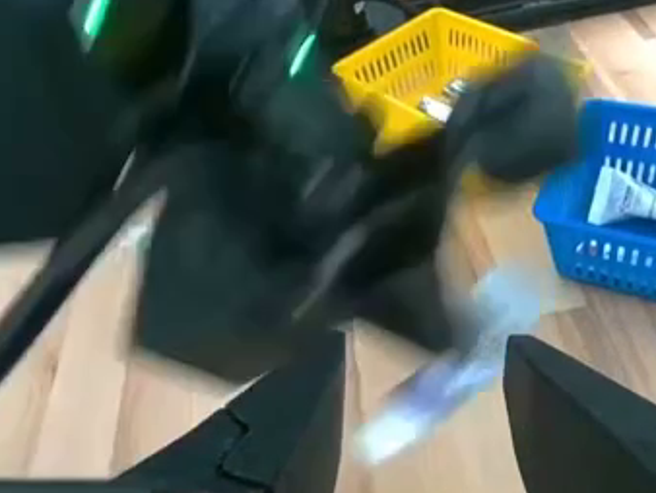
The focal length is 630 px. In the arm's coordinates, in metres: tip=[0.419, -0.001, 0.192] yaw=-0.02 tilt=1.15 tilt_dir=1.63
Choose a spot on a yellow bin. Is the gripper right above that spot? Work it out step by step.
Yellow bin: pixel (443, 47)
Where the gripper would land: below the picture
Gap right in the picture ≈ 0.014 m
Gap up in the picture ≈ 0.408 m
Picture right, in the arm's axes = (cos(yaw), sin(yaw)) = (cos(-0.02), sin(-0.02)) = (1.000, -0.020)
Picture up, in the arm's axes = (-sin(yaw), cos(yaw)) = (0.020, 1.000)
Move = gap right · picture right + gap up · picture up = 0.014 · (1.000, -0.020) + 0.408 · (0.020, 1.000) = (0.022, 0.408) m
Target = tip + move = (0.419, -0.001) + (0.022, 0.408) = (0.441, 0.407) m
Distance to move = √(0.022² + 0.408²) = 0.409 m
Lined up (within 0.02 m)? 0.409 ≥ 0.02, so no
